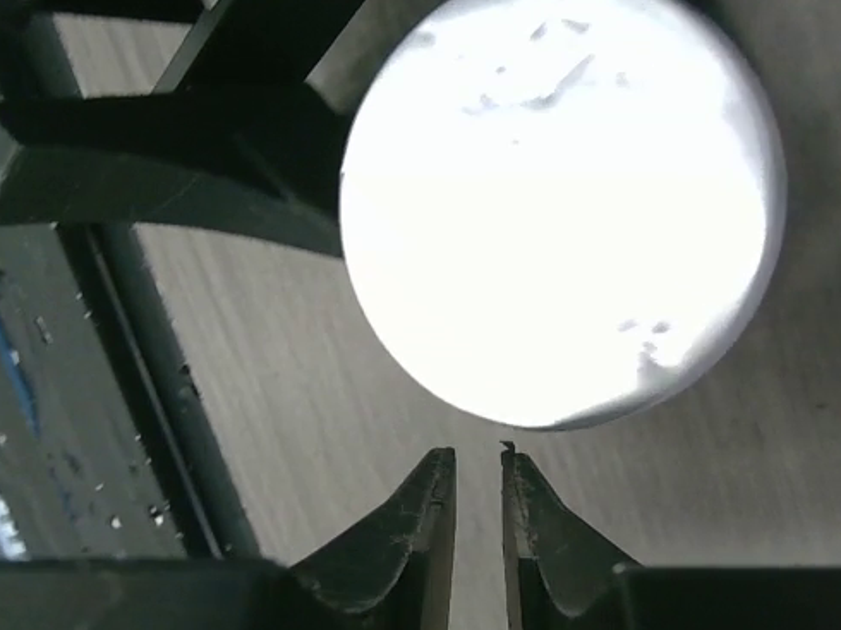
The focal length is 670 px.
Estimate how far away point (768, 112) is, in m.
0.11
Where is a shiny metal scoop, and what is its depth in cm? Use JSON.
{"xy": [563, 174], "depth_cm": 11.5}
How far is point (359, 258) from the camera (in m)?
0.14
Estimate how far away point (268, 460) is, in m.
0.25
